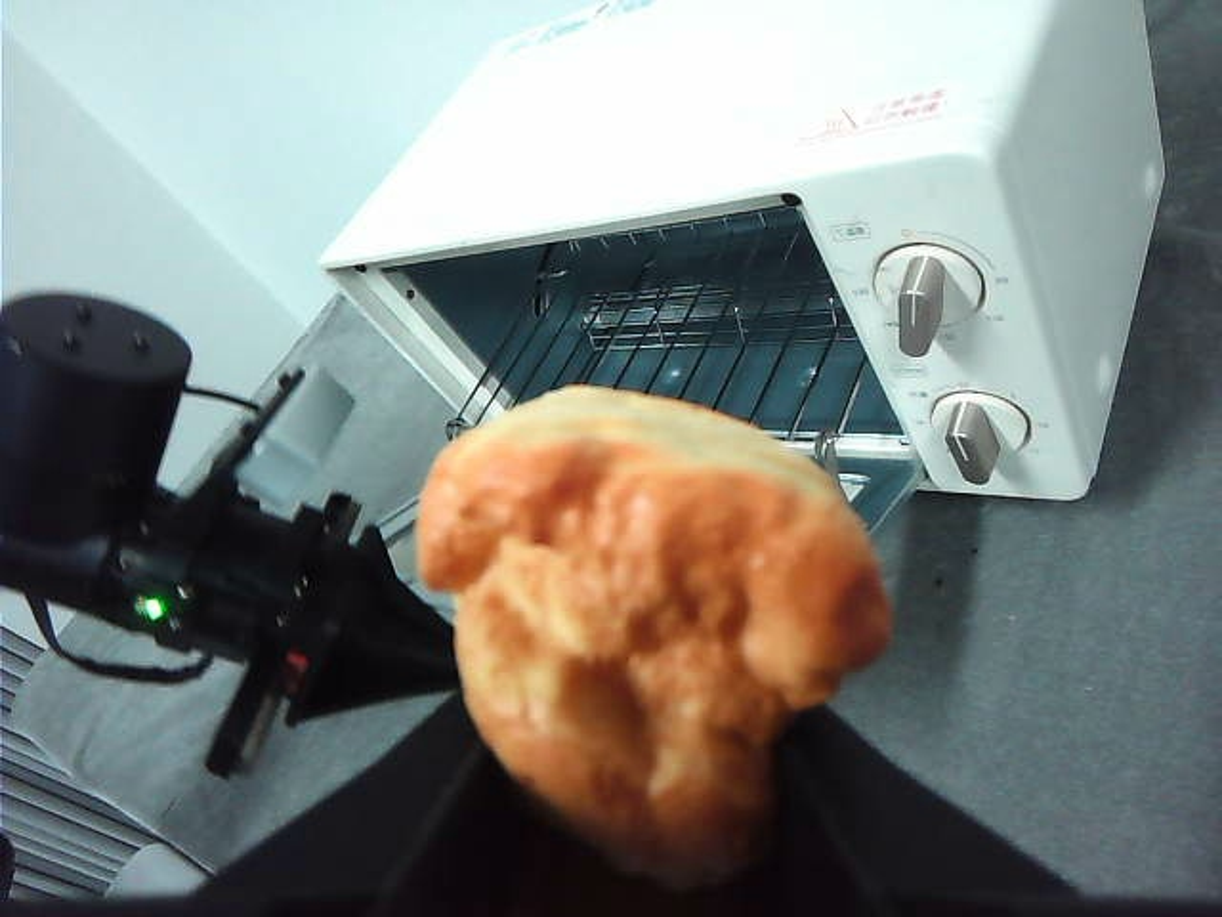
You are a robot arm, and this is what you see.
Q1. How much is the width of the golden-orange bread? Roughly is fine.
A1. 4 cm

Q2. Say the depth of the golden-orange bread. Roughly is fine.
A2. 8 cm

Q3. What's the distance from my viewpoint to the open oven? Roughly is fine.
A3. 28 cm

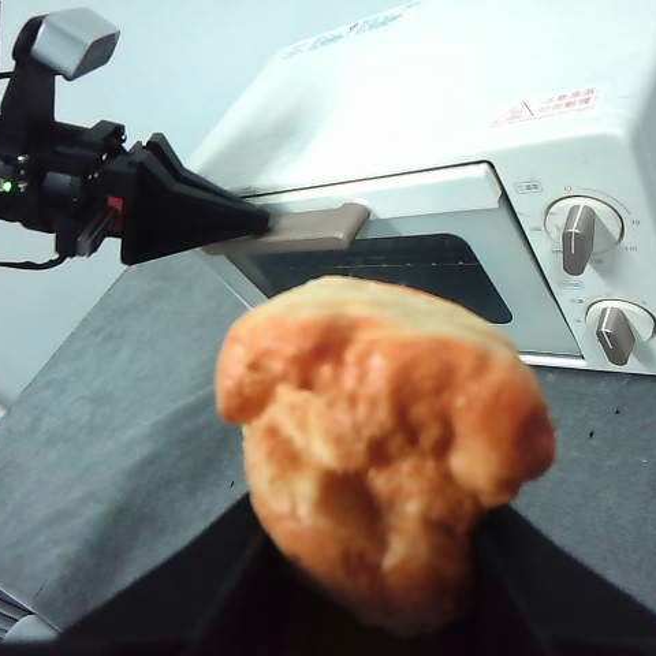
Q4. Say the depth of the oven. Roughly is fine.
A4. 30 cm

Q5. What's the distance from my viewpoint to the golden-orange bread? Roughly is fine.
A5. 8 cm

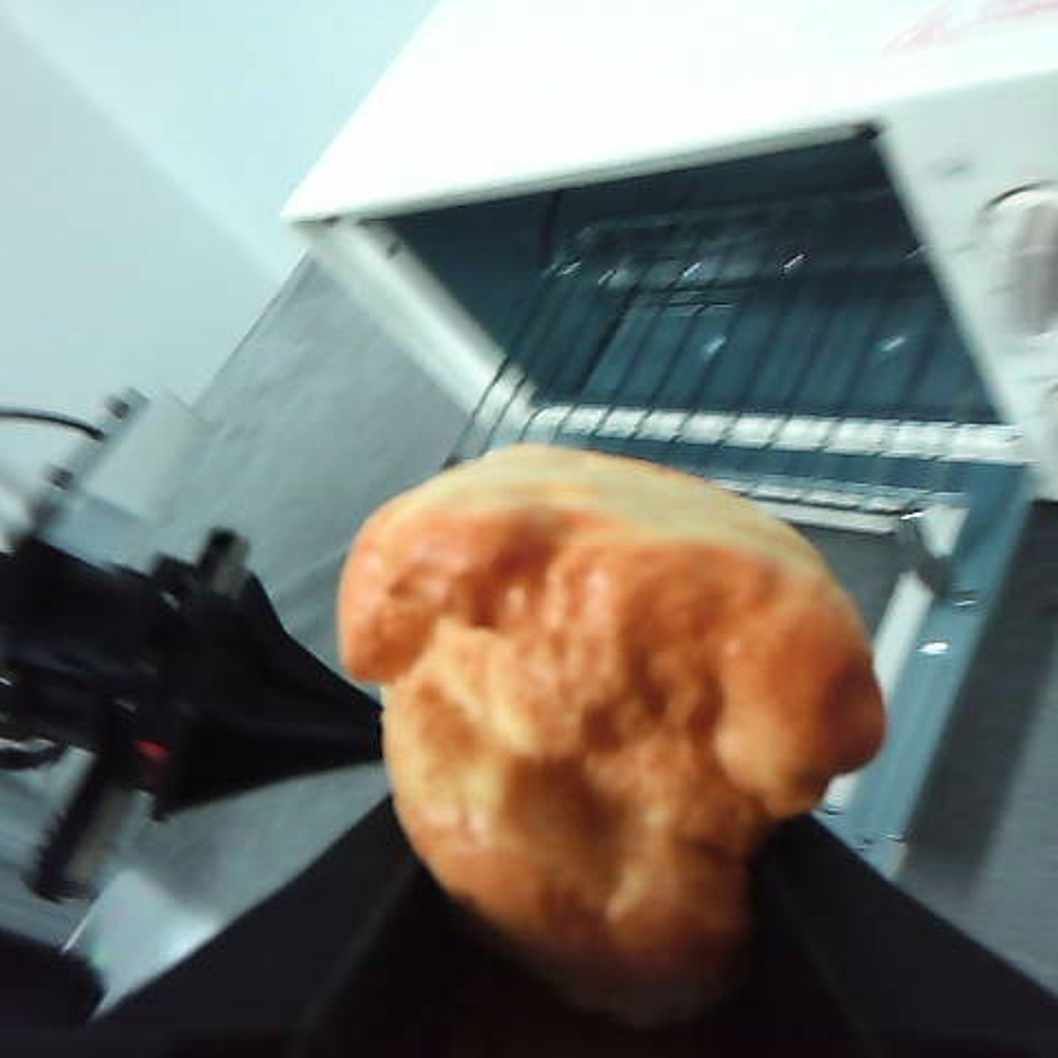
Q6. Say the depth of the bread. Roughly is fine.
A6. 8 cm

